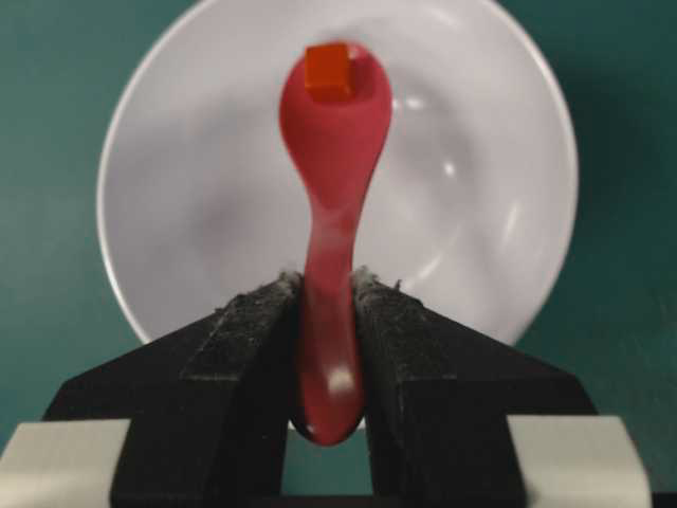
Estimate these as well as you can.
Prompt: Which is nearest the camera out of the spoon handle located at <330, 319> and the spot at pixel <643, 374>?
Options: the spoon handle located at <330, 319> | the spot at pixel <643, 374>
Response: the spoon handle located at <330, 319>

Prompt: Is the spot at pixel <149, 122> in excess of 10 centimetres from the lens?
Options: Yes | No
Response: Yes

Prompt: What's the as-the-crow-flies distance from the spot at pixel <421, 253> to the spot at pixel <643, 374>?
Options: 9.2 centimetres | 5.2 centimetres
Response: 9.2 centimetres

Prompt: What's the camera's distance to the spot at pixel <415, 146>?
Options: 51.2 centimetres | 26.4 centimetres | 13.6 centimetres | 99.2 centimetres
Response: 26.4 centimetres

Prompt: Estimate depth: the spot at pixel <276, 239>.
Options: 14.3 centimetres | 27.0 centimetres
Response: 27.0 centimetres

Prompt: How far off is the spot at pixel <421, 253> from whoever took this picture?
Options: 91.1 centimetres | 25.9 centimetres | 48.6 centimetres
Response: 25.9 centimetres

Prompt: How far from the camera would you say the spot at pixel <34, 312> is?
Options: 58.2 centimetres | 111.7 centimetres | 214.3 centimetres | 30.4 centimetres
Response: 30.4 centimetres

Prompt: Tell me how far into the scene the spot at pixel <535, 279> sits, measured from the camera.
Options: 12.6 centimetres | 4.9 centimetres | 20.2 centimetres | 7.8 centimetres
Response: 20.2 centimetres

